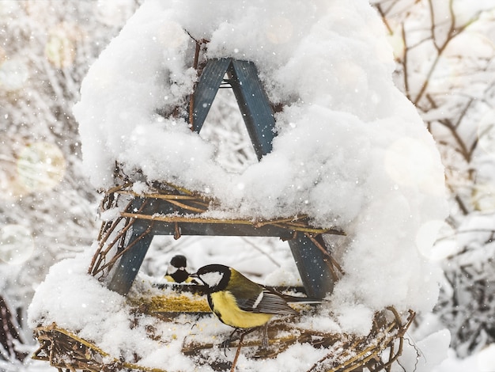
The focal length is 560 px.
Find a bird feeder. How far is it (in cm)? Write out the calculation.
Pixel: (187, 203)
Edges: (216, 233), (239, 60)
Span in pixels = √((239 − 216)² + (233 − 60)²) = 175 px
True span ≈ 18.5 cm
Depth = focal length × true span ÷ span in pixels = 560 × 18.5 ÷ 175 = 59.2 cm
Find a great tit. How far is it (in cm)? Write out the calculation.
Pixel: (243, 297)
Edges: (191, 275), (319, 302)
Span in pixels = √((319 − 191)² + (302 − 275)²) = 131 px
True span ≈ 13.7 cm
Depth = focal length × true span ÷ span in pixels = 560 × 13.7 ÷ 131 = 58.6 cm
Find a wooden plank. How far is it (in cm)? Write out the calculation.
Pixel: (253, 105)
Edges: (239, 60), (267, 153)
Span in pixels = √((267 − 239)² + (153 − 60)²) = 97 px
True span ≈ 10.4 cm
Depth = focal length × true span ÷ span in pixels = 560 × 10.4 ÷ 97 = 60.0 cm
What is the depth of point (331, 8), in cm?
63.9
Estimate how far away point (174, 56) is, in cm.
59.9
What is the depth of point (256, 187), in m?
0.565
